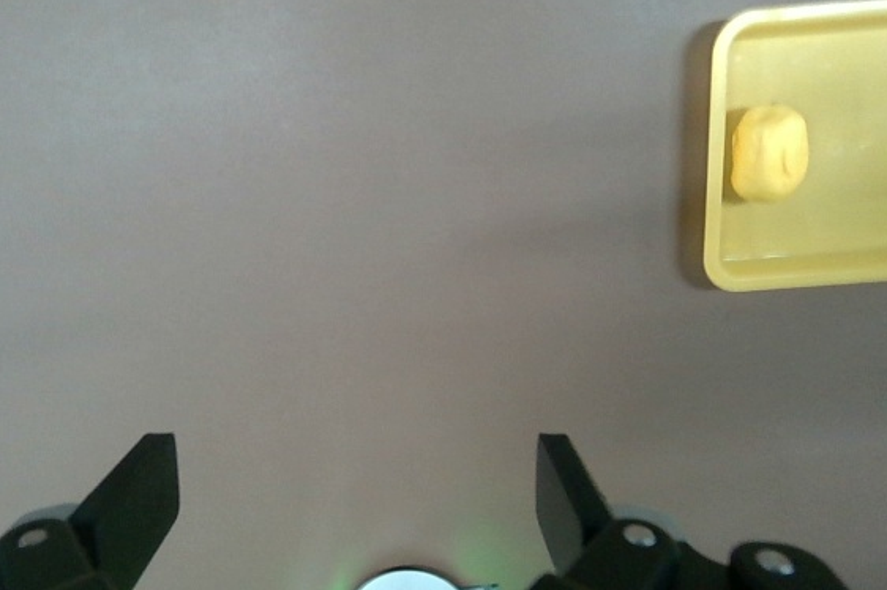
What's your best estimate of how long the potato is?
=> 0.089 m
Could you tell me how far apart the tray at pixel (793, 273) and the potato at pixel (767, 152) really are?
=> 0.132 m
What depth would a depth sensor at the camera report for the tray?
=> 0.591 m
